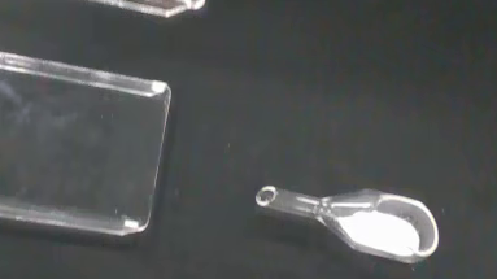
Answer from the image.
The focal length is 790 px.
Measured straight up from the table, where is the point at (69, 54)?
0.0cm.

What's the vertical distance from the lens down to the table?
40.3cm.

